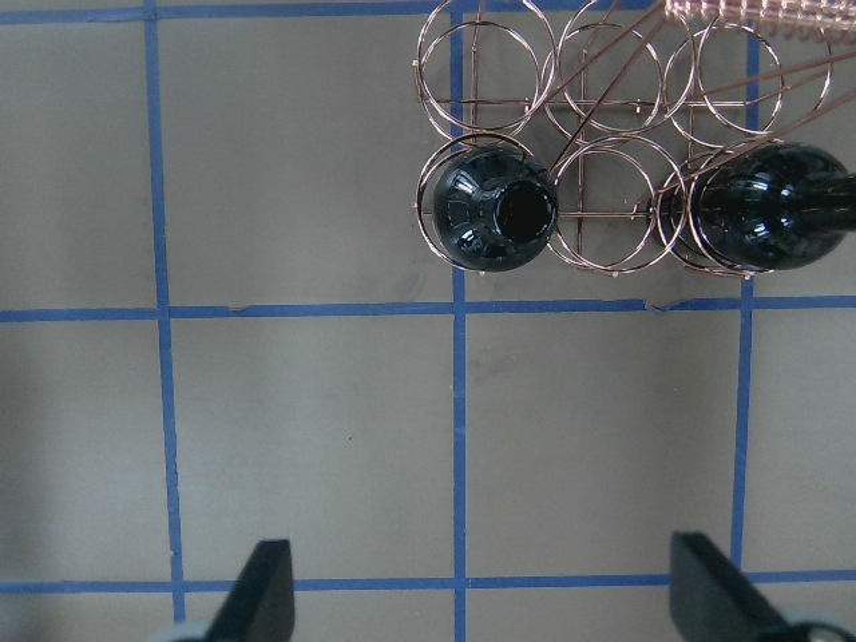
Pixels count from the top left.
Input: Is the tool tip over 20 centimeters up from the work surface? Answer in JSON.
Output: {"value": true}
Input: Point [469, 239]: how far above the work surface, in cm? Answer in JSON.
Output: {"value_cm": 17}
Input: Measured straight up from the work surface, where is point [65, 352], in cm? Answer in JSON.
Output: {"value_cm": 0}
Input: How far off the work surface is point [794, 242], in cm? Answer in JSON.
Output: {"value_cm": 17}
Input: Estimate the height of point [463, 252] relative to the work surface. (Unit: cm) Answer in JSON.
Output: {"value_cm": 16}
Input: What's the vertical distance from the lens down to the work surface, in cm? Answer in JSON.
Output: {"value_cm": 50}
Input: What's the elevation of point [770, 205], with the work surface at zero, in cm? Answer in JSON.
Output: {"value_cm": 17}
